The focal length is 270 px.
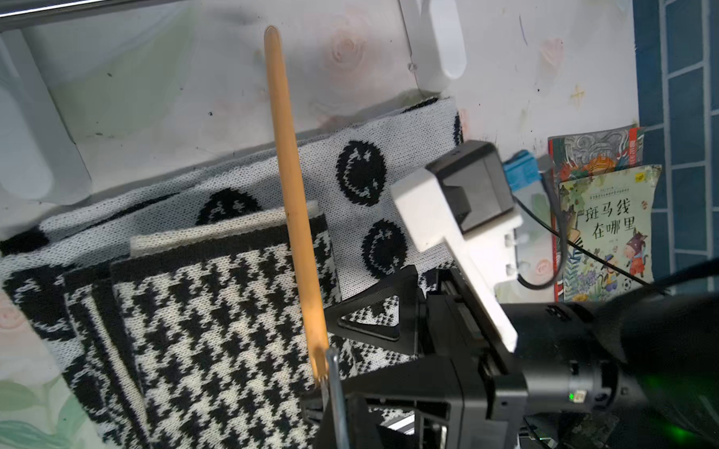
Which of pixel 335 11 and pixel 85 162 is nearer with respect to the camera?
pixel 85 162

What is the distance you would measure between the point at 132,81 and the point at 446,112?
0.959 feet

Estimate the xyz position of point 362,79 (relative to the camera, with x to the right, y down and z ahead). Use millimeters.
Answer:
(3, -143, 291)

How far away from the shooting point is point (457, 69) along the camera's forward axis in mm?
282

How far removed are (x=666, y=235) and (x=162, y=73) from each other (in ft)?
2.341

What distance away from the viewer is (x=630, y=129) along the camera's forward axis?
1.399 ft

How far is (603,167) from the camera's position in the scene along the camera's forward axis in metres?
0.416

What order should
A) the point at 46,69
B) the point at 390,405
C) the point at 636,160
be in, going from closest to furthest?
1. the point at 390,405
2. the point at 46,69
3. the point at 636,160

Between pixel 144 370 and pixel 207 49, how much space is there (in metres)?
0.261

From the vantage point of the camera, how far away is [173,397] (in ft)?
0.677

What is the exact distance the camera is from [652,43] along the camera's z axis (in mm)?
412

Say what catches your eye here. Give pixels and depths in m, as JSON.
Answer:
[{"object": "metal hook", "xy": [336, 387], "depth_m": 0.079}]

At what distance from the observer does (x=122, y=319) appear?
0.196m

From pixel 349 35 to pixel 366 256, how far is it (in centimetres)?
21.4

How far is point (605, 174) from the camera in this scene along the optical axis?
16.21 inches

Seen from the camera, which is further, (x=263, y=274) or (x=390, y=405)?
(x=263, y=274)

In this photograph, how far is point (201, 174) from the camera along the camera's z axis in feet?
0.803

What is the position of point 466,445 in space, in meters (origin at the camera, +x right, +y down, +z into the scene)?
(0.048, 0.093, 0.118)
